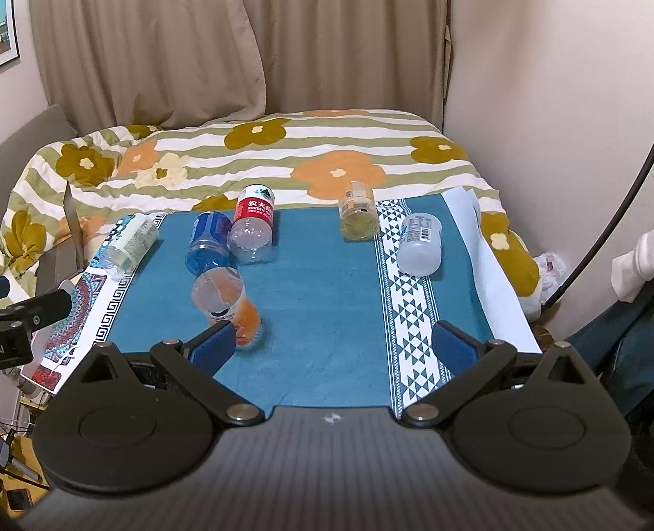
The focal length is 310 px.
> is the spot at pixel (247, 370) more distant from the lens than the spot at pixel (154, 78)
no
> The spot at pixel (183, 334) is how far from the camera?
approximately 36.2 cm
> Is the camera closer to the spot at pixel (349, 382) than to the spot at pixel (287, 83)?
yes
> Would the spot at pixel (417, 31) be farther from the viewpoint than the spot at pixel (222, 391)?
yes
